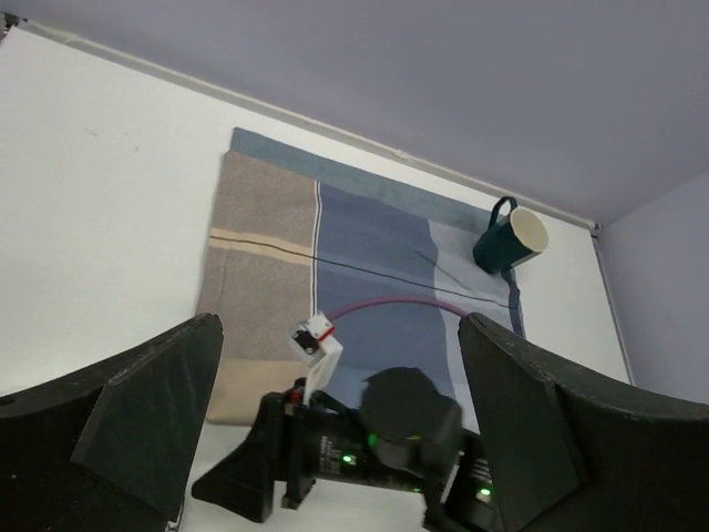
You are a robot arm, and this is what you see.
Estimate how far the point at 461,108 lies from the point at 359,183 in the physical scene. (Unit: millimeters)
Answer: 213 mm
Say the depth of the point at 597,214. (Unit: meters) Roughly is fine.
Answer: 0.98 m
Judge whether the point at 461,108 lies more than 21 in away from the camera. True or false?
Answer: True
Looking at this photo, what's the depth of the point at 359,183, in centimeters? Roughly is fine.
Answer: 72 cm
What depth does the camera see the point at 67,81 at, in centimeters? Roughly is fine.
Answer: 57 cm
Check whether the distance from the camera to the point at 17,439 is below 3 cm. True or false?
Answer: False
